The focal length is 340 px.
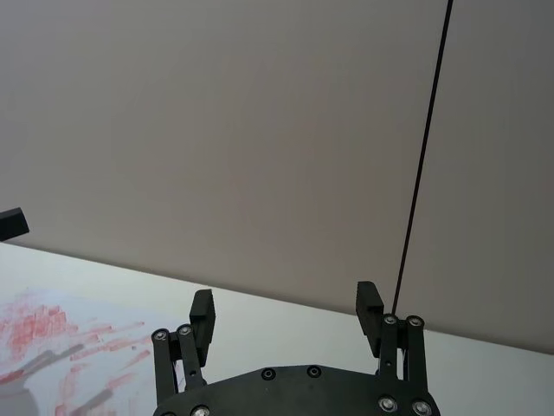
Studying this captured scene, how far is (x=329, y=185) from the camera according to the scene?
40.9cm

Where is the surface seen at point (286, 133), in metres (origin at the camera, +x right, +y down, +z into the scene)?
(0.014, -0.088, 0.397)

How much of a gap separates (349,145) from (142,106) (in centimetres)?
26.5

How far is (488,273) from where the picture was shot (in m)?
0.40

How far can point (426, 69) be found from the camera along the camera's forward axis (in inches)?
12.98

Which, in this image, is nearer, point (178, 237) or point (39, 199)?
point (178, 237)

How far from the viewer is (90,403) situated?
33.7cm

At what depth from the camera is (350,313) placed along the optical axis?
0.48 metres

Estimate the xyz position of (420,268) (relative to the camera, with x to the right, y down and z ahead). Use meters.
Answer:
(0.179, 0.074, 0.419)

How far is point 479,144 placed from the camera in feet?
1.12

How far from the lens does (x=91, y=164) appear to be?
0.50 metres

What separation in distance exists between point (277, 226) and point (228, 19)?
24.9cm

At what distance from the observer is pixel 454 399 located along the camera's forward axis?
0.36 m

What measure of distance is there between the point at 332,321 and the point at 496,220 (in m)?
0.23

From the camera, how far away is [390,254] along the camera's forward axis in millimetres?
423

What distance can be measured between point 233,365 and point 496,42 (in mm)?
420

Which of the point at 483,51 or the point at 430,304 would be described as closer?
the point at 483,51

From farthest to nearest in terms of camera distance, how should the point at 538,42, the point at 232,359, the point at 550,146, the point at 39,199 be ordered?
the point at 39,199 > the point at 232,359 > the point at 550,146 > the point at 538,42

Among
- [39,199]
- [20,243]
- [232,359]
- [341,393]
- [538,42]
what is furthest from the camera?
[20,243]

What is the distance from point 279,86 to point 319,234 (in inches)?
7.38

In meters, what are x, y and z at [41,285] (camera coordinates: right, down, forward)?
(-0.349, 0.115, 0.504)

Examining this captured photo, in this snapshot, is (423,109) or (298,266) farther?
(298,266)

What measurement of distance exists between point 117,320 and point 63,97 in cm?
31.0
